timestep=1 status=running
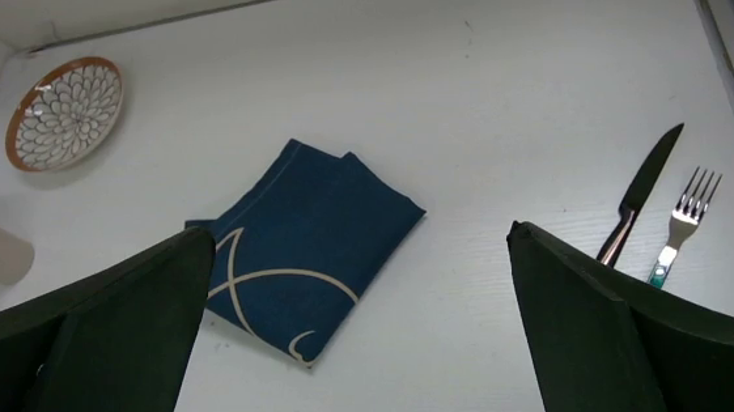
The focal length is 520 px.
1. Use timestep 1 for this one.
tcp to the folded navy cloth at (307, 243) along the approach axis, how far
0.213m
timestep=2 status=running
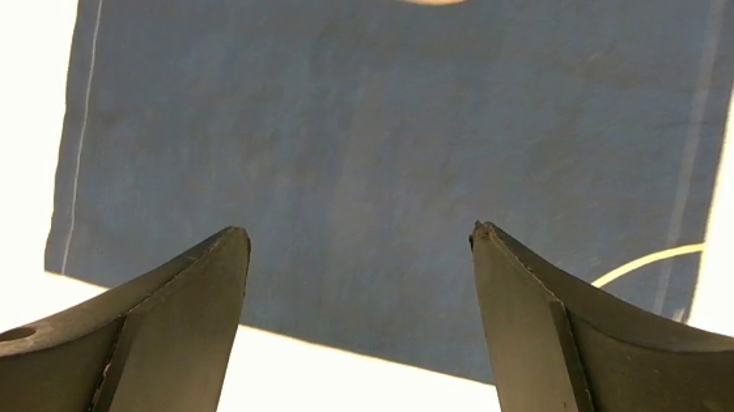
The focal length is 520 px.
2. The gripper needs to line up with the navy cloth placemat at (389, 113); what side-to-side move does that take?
0.014m right
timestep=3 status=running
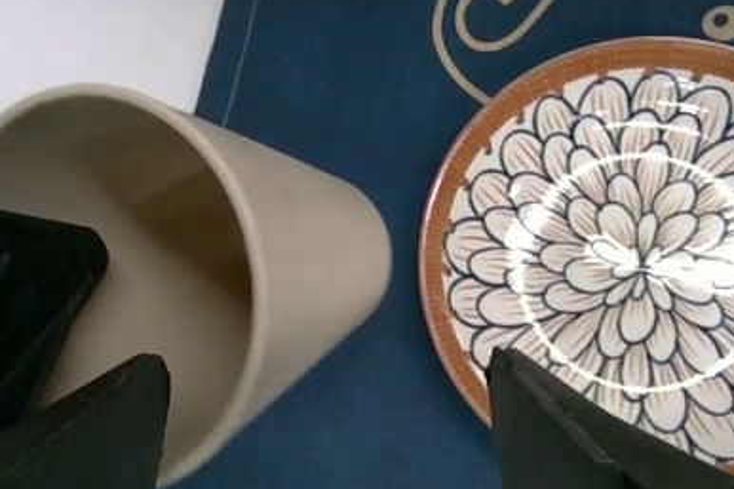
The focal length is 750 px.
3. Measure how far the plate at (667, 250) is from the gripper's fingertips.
0.257m
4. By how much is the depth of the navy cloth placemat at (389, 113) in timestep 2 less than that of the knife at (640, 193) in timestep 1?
0.160m
